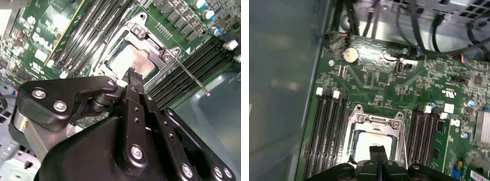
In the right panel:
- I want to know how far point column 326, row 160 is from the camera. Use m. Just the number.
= 0.190
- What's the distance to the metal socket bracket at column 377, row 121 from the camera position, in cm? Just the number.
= 19.2
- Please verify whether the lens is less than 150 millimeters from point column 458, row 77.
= No.
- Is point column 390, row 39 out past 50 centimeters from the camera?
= No.
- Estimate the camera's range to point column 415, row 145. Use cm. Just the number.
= 19.6
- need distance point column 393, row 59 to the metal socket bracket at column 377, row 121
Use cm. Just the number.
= 8.5
